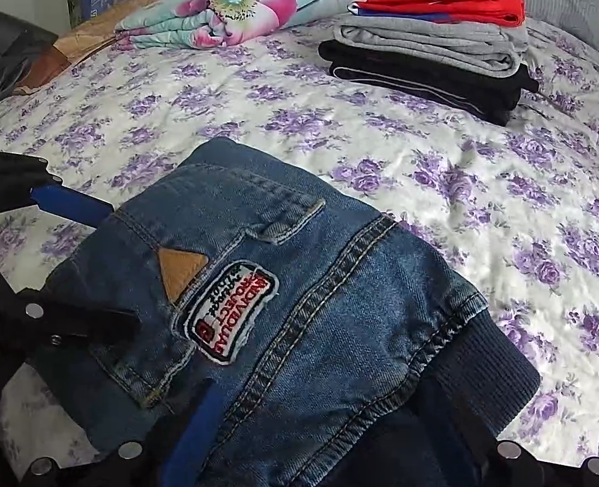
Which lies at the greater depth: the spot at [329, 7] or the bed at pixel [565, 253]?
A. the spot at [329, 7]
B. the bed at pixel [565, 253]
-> A. the spot at [329, 7]
